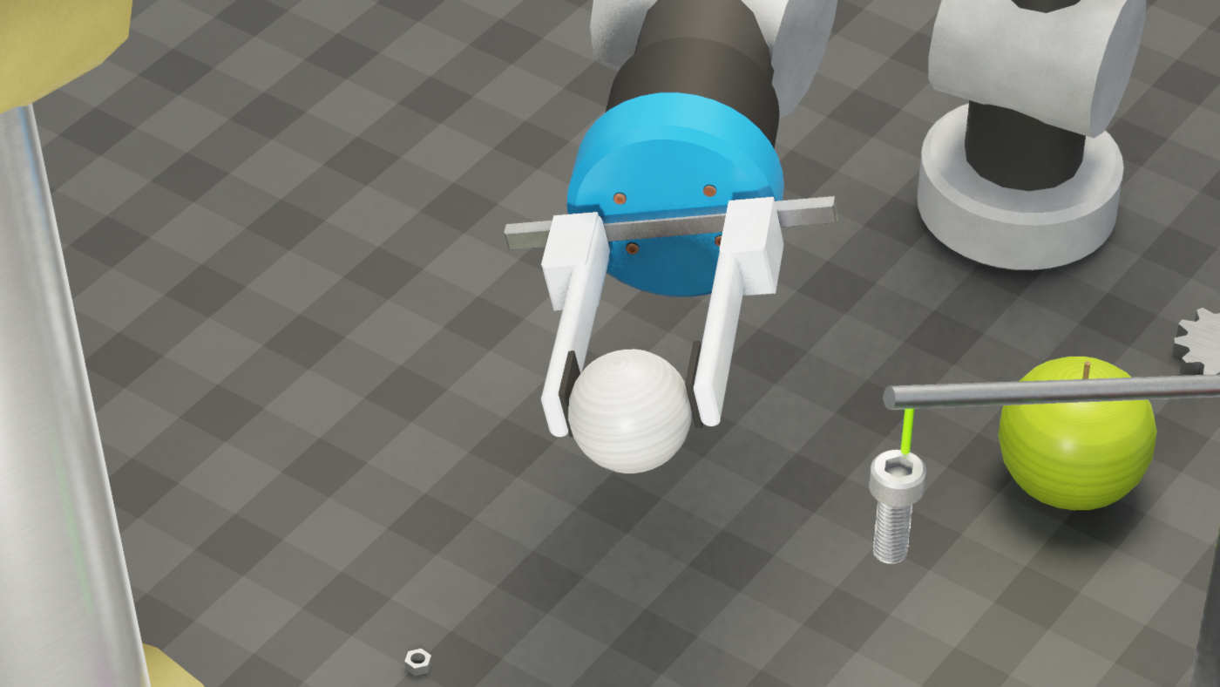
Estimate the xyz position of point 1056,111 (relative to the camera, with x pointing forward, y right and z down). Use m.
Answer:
(1.593, 0.200, -0.104)

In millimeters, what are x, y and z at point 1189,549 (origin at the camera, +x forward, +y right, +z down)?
(1521, 248, 88)

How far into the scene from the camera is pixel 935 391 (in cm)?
117.9

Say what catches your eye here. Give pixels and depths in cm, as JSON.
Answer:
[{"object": "nut", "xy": [416, 657], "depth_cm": 146.4}, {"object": "bolt", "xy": [895, 501], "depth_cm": 118.8}]

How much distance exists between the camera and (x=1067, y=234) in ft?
5.372

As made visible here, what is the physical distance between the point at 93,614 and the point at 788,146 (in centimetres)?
71.0

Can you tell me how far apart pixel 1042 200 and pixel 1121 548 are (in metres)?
0.192

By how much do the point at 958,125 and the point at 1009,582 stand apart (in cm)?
26.5

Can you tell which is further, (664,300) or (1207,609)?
(664,300)

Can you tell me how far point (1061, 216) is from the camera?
5.351ft

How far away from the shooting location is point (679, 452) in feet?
5.116

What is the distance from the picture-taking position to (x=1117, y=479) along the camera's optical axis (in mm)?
1505

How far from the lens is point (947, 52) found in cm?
159.8

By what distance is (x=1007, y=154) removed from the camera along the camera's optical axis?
162.9 centimetres

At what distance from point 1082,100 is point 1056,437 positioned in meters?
0.170

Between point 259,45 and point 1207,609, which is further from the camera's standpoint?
point 259,45

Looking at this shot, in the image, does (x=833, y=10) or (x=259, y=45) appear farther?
(x=259, y=45)

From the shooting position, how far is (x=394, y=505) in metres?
1.532
